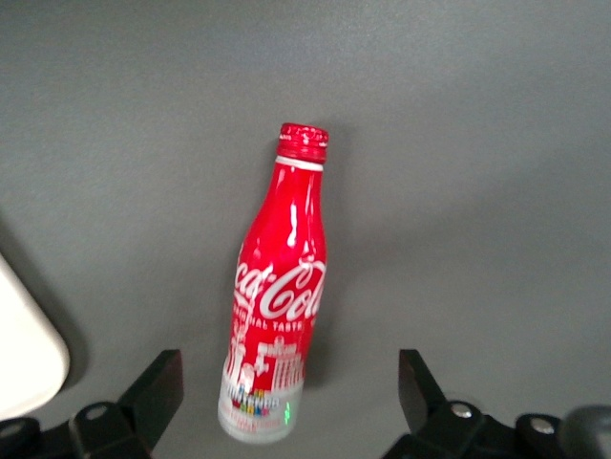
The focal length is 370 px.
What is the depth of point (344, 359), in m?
0.262
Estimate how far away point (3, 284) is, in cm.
23.2
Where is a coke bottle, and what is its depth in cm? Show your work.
Position in the image: (274, 296)
Endpoints: (235, 276), (320, 292)
Span in the image = √((320 − 235)² + (292 − 276)²) = 86 px
Actual span ≈ 4.8 cm
Distance from the camera = focal length × actual span / span in the image = 370 × 4.8 / 86 = 20.7 cm
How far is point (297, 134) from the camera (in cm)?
18.9
